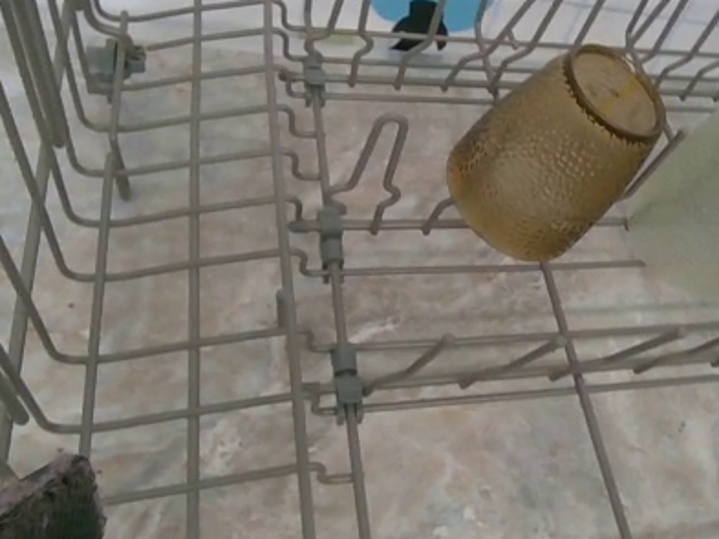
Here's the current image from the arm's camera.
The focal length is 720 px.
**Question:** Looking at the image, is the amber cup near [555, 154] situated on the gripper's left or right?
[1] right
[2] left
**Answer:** 1

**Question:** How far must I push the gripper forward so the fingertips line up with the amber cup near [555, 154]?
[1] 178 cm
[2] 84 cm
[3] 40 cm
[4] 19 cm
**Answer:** 4

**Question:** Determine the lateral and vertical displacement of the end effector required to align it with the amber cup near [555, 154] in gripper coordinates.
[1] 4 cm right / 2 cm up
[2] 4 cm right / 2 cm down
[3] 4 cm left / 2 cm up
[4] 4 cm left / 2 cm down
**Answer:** 2

